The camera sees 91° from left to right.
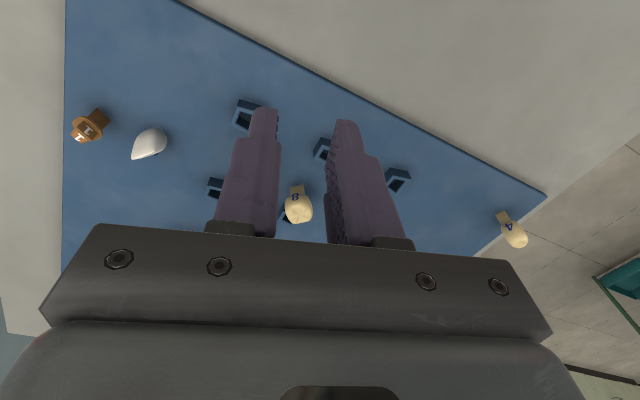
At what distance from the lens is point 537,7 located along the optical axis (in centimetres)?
21.4

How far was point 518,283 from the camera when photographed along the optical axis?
73 millimetres

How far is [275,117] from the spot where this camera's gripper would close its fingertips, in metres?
0.022

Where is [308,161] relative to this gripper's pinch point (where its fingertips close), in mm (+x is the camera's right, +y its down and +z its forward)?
(-2, -5, 127)

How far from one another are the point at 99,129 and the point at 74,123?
1.5 cm

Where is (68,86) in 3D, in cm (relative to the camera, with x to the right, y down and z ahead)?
(-18.0, -8.1, 22.4)

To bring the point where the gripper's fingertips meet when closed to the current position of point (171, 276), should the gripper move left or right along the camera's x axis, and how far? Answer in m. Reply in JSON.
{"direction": "left", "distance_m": 0.019}

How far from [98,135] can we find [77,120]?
0.015 metres

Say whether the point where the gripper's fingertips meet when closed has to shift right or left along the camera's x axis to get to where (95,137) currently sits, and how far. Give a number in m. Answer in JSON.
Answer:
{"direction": "left", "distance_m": 0.155}

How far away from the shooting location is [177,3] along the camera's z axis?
195 mm

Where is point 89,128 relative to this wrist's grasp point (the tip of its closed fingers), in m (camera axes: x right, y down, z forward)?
(-0.154, -0.021, 0.070)

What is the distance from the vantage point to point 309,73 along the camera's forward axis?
0.228 meters

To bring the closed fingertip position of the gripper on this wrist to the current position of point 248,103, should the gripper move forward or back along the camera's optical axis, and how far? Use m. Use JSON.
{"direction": "forward", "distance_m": 0.085}

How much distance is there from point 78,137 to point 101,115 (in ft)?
0.092

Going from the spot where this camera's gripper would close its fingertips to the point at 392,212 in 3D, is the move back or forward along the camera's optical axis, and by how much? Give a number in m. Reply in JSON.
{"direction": "back", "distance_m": 0.052}

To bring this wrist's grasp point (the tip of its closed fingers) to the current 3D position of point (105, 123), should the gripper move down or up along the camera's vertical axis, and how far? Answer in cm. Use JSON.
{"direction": "up", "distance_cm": 2.8}

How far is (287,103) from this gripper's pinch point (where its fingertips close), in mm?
103

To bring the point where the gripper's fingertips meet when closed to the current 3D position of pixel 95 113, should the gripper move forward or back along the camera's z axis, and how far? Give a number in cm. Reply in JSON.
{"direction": "forward", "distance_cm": 7.9}

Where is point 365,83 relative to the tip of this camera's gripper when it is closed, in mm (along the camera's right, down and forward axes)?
(43, -61, 92)

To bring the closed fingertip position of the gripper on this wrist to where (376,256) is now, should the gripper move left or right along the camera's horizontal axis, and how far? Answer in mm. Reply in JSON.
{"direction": "right", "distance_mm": 21}
